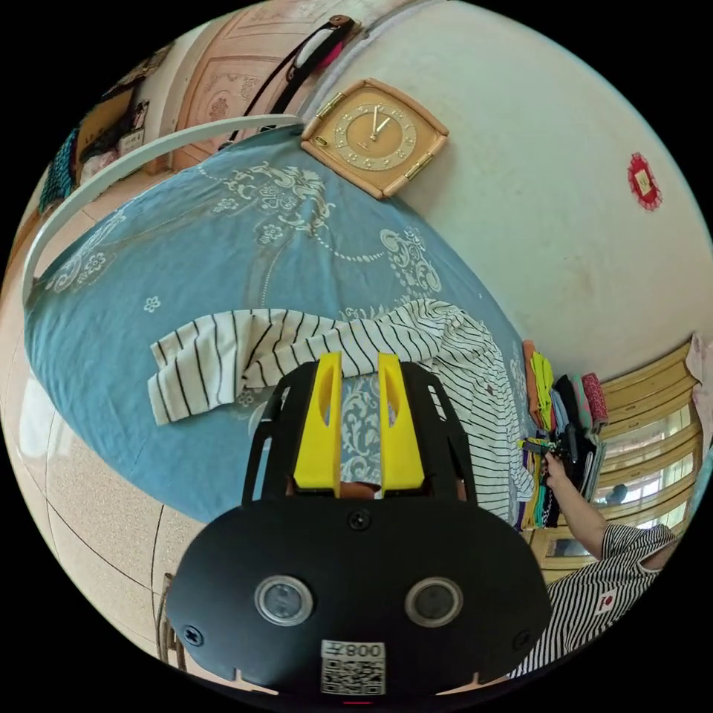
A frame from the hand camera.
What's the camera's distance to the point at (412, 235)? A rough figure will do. 63 centimetres
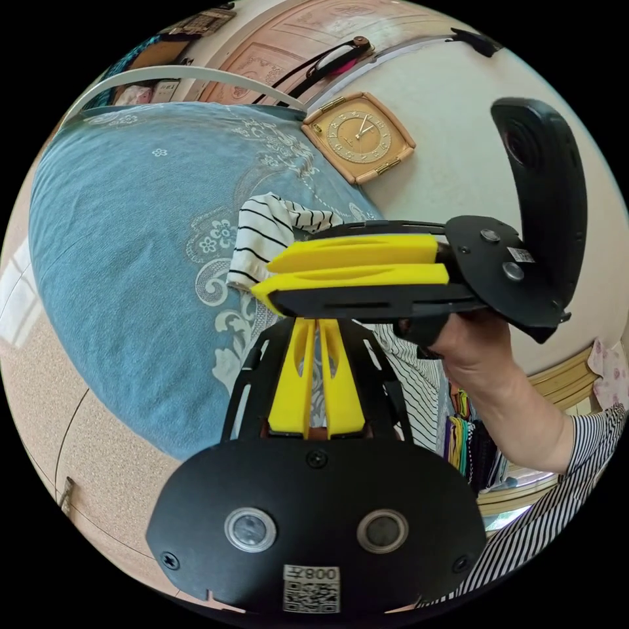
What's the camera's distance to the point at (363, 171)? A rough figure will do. 62 centimetres
